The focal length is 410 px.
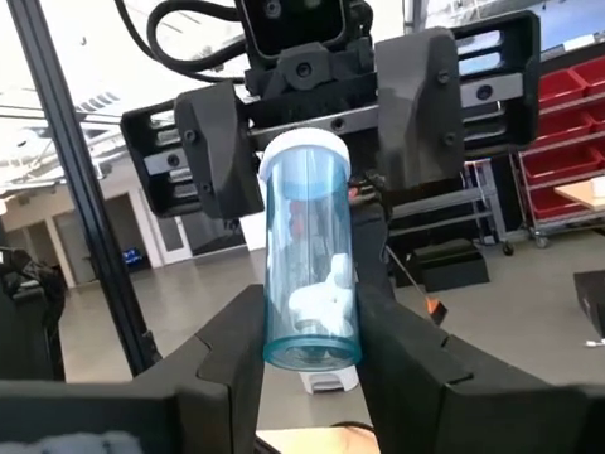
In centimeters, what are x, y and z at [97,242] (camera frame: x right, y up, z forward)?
(-29.4, -2.3, 55.6)

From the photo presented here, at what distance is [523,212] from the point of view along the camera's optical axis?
3.94 meters

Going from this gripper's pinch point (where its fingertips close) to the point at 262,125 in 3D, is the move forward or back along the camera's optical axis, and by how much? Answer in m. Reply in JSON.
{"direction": "forward", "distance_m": 0.081}

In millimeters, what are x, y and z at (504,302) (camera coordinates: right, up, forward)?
(1457, -546, 3080)

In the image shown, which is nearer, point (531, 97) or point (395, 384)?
point (395, 384)

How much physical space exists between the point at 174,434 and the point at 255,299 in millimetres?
57

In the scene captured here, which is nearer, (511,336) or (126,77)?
(511,336)

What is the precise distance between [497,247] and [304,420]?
8.884ft

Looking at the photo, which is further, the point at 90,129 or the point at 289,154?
the point at 90,129

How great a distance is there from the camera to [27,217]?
13.485ft

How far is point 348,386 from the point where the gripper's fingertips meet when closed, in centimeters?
261.1

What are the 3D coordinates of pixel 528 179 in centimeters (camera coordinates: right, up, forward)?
(203.0, 42.8, 385.7)

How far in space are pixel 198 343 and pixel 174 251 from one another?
5.34 meters

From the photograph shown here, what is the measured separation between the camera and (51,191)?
4252 mm

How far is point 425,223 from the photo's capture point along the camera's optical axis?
13.326ft

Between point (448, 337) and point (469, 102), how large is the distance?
0.14 meters

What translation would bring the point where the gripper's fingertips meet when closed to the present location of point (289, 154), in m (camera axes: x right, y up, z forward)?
(-0.004, 0.040, 0.005)

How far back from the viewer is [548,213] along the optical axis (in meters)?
3.88

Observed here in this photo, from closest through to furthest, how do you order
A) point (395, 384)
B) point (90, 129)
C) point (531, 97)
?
point (395, 384) → point (531, 97) → point (90, 129)

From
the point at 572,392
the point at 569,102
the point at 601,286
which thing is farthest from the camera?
the point at 569,102

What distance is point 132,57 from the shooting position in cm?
374.8

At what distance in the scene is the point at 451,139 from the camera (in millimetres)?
171

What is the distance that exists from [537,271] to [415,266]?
948 mm

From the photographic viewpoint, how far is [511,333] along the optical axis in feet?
8.62

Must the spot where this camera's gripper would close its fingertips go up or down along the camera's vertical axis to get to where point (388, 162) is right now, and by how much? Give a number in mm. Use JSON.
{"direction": "up", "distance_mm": 39}

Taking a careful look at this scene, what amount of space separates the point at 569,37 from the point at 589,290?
252.5 centimetres

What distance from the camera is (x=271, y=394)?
8.746 feet
